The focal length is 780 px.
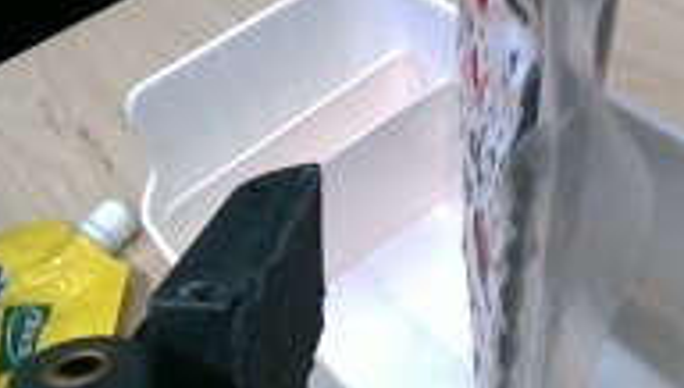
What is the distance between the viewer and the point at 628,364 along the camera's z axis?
276 mm

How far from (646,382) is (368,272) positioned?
0.12m

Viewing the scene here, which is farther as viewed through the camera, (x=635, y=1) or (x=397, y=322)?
(x=635, y=1)

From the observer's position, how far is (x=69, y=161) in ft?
1.47

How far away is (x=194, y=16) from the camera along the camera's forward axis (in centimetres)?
52.2

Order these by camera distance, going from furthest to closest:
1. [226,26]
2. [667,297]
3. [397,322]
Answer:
[226,26]
[397,322]
[667,297]

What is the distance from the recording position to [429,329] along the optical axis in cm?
31.2

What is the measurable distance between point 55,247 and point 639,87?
0.29 meters

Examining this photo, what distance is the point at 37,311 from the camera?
36.2 centimetres

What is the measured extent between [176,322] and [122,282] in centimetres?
30.0

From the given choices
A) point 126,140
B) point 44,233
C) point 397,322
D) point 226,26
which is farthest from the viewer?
point 226,26

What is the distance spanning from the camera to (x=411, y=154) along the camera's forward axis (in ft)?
1.07

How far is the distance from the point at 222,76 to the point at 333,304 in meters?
0.11

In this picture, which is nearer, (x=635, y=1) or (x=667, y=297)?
(x=667, y=297)

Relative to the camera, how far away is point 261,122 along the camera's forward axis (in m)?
0.35

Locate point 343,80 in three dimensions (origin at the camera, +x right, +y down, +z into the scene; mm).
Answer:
(2, -53, 363)

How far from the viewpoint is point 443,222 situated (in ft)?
1.13

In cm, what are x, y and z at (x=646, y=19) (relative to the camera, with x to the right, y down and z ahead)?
(16.9, -9.7, 40.9)

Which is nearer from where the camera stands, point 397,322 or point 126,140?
point 397,322

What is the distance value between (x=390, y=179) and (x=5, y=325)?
18.0cm

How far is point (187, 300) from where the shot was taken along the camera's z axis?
0.07m

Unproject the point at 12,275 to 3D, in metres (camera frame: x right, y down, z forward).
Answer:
(-0.150, 0.038, 0.381)

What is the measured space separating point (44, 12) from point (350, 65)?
870 mm
